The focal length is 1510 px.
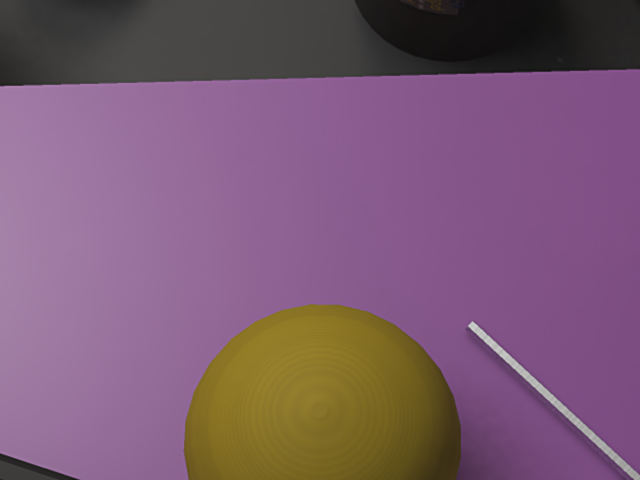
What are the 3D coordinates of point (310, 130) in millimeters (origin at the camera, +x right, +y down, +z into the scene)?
(-2, -26, 365)

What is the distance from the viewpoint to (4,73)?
658mm

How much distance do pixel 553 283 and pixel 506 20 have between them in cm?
30.0

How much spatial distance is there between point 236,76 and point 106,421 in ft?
1.093

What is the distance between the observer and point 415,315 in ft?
1.143

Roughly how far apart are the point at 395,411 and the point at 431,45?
375mm

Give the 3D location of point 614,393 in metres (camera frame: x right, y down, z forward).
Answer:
(0.067, 0.035, 0.341)

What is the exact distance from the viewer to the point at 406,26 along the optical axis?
63.5cm

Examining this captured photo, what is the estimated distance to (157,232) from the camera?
0.357 metres

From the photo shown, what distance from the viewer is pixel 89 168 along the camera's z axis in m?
0.363

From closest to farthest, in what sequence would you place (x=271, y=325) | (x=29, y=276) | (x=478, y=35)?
(x=271, y=325) < (x=29, y=276) < (x=478, y=35)

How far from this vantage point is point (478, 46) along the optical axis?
644 mm

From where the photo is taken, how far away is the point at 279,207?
35.8 cm

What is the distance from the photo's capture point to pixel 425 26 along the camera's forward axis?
0.628 metres

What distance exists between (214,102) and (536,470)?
11.7 centimetres

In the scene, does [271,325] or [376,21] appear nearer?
[271,325]

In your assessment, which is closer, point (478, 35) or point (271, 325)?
point (271, 325)

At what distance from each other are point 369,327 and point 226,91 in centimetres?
9.4

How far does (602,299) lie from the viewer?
349 mm

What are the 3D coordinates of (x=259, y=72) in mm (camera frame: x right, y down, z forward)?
(-26, -73, 655)

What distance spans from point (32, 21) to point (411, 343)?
1.342ft

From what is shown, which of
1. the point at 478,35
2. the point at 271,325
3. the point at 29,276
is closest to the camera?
the point at 271,325
